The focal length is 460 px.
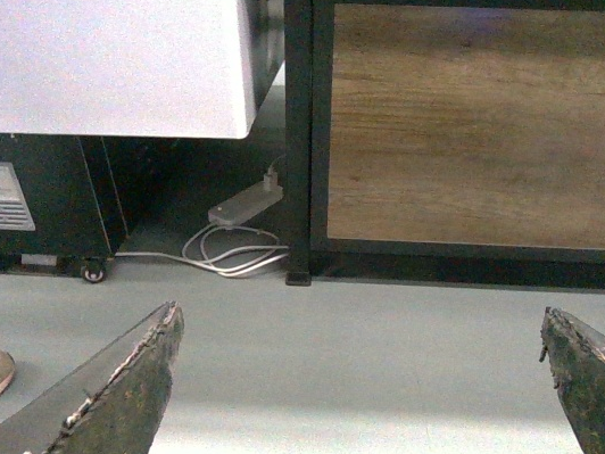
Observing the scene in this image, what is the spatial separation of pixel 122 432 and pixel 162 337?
0.058 feet

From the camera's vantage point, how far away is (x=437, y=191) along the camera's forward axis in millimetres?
786

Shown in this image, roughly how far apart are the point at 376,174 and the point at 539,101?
277 mm

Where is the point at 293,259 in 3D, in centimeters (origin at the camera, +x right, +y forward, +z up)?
(-1.6, 89.4, -6.5)

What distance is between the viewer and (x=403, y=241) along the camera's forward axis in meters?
0.864

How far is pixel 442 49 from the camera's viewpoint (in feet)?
2.166

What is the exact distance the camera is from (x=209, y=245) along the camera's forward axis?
1001 mm

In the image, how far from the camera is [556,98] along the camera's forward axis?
0.679 meters

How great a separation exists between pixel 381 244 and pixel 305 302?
0.602ft

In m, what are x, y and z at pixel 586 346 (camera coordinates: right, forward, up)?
(0.053, 0.082, -0.022)

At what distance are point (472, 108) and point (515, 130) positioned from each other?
0.271ft

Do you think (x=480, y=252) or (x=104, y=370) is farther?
(x=480, y=252)

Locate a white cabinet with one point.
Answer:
(107, 39)

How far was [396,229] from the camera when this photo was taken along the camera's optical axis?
32.91 inches

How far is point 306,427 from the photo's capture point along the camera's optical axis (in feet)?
2.235

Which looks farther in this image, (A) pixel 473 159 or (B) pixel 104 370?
(A) pixel 473 159

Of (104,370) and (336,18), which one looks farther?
(336,18)

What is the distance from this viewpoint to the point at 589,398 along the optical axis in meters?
0.082
